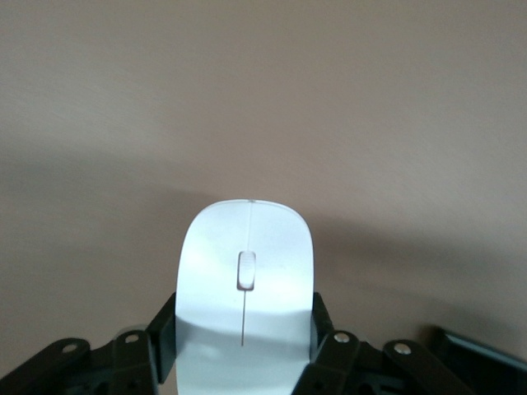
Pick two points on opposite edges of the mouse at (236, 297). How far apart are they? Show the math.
Actual size: about 5.4 cm
Endpoints: (176, 297), (312, 297)
Size in pixels = 312 - 176 = 136 px
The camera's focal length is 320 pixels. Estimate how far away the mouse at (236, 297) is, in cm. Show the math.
Distance from the camera = focal length * actual size / size in pixels = 320 * 5.4 / 136 = 12.7 cm
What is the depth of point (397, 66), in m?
0.215
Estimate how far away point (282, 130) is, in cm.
21.7
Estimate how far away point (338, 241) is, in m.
0.222
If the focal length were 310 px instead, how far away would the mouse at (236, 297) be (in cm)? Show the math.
Distance from the camera = focal length * actual size / size in pixels = 310 * 5.4 / 136 = 12.3 cm
